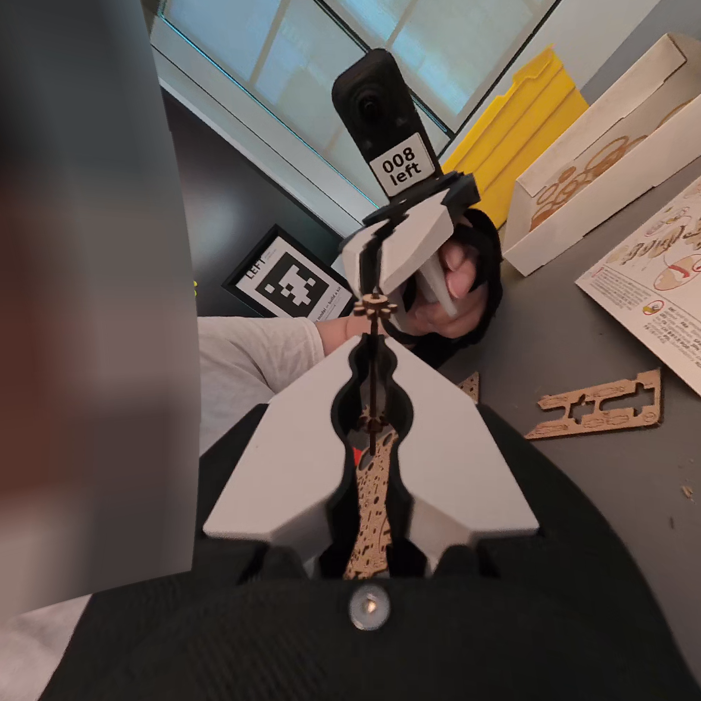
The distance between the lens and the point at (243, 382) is 0.41 m.
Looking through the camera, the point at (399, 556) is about 0.22 m away.
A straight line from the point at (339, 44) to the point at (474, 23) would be 0.86 m long.
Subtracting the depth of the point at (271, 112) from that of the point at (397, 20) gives -0.42 m.
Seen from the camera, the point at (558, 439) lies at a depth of 0.18 m.
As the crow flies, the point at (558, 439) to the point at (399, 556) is 0.12 m.
